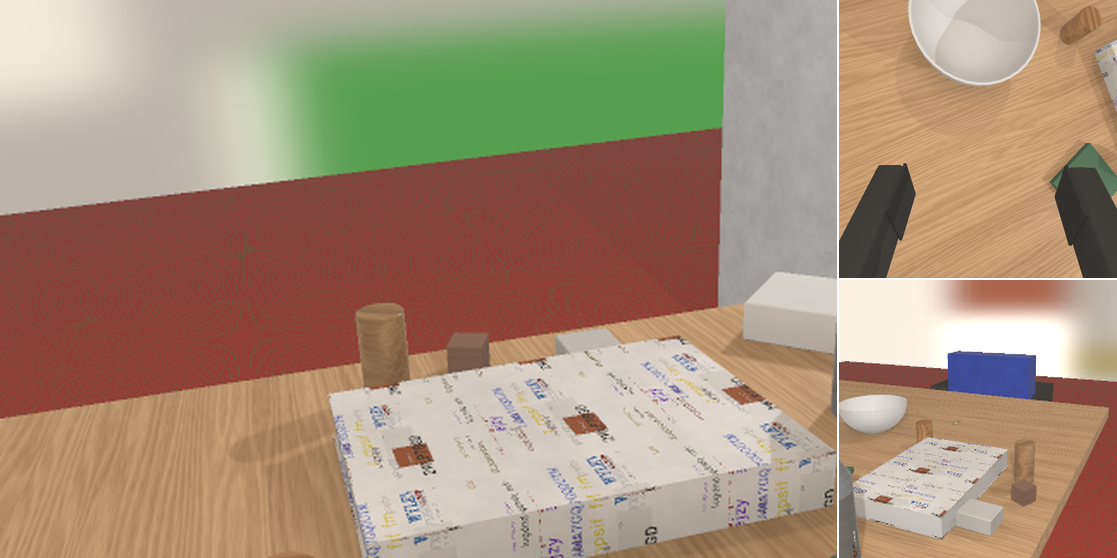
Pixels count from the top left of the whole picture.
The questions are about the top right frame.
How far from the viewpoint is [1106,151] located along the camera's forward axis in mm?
362

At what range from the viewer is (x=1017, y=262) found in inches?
12.69

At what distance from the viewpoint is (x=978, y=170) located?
12.28 inches

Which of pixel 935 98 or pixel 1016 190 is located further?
pixel 1016 190

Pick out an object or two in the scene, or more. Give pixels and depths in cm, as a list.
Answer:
- cylinder (1080,25): 30.6 cm
- bowl (976,37): 31.1 cm

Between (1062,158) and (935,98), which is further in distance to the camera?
(1062,158)

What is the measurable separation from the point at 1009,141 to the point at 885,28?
8.99 inches

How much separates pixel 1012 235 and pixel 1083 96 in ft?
0.791

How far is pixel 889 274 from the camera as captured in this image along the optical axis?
0.922ft

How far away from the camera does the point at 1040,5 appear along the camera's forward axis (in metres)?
0.340

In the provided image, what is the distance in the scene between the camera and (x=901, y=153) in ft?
0.944

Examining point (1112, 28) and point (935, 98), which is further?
point (1112, 28)

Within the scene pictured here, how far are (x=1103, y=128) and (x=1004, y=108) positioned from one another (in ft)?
0.562

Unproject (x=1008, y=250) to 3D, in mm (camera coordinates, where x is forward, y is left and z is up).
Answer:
(319, -44, -162)

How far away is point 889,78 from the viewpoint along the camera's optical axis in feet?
0.939

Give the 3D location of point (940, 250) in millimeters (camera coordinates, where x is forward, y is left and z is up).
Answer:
(297, 51, -151)

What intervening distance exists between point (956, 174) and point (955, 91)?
0.381 ft

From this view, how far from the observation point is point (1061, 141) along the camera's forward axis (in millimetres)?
344
